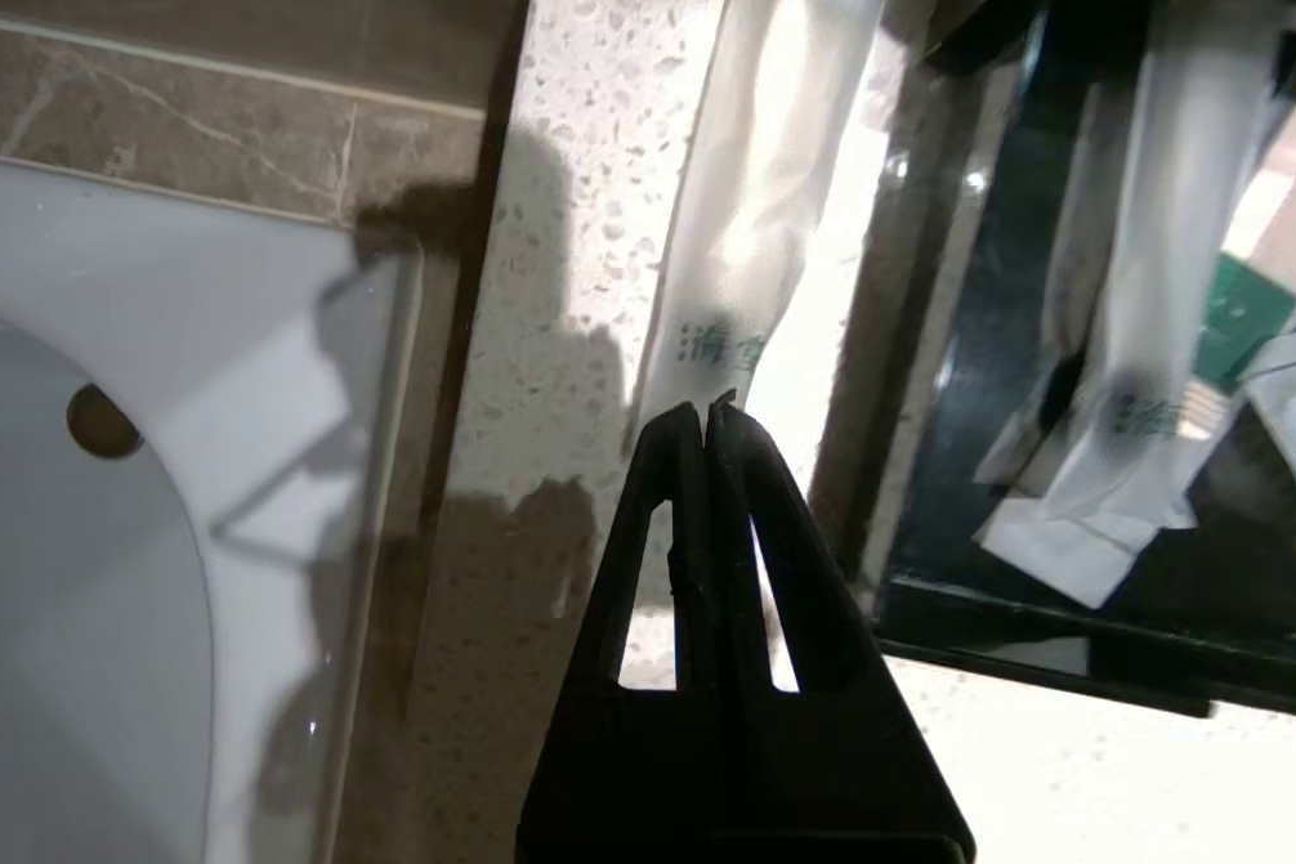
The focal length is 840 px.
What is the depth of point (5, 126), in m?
0.465
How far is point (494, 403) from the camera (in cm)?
23.1
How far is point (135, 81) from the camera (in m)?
0.464
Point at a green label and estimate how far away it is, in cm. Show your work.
Location: (1247, 307)
Edge pixels: (1198, 375), (1263, 276)
Span in pixels = sqrt((1263 - 1198)**2 + (375 - 276)**2) = 118 px
True span ~ 2.8 cm
Depth = focal length * true span / span in pixels = 840 * 2.8 / 118 = 19.9 cm
